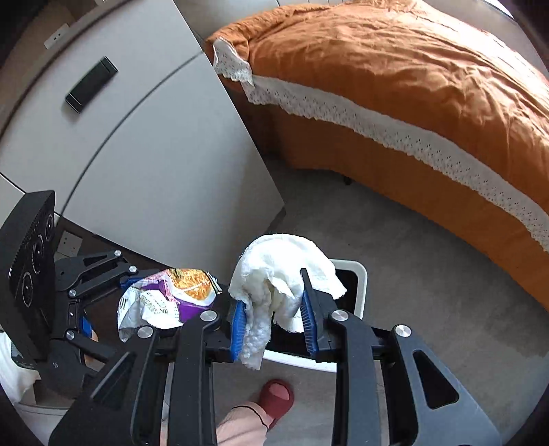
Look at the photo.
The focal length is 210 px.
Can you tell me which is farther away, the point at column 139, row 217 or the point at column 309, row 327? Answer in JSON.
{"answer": "point at column 139, row 217"}
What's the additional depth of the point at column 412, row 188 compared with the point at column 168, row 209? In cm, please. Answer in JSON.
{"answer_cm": 10.5}
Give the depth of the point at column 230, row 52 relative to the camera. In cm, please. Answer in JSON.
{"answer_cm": 37.0}
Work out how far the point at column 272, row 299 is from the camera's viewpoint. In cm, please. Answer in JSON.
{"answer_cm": 10.0}
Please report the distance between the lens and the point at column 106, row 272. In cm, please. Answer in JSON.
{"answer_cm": 13.2}
